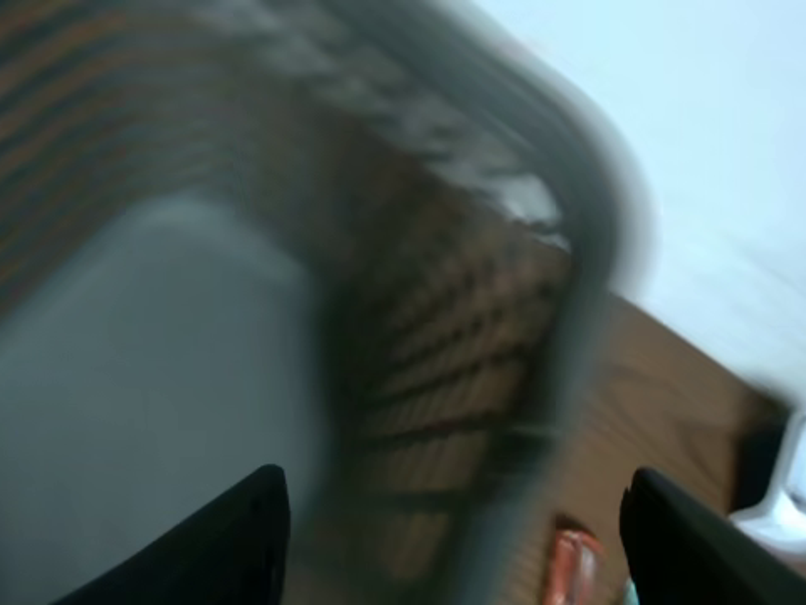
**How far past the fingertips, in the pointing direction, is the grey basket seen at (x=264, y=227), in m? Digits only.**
0.323

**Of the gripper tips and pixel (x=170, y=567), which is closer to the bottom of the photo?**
pixel (x=170, y=567)

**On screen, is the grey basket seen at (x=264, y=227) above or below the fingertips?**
above

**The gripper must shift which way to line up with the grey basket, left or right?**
left

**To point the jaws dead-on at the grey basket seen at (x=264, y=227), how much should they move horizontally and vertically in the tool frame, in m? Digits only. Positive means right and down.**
[-0.142, 0.057]

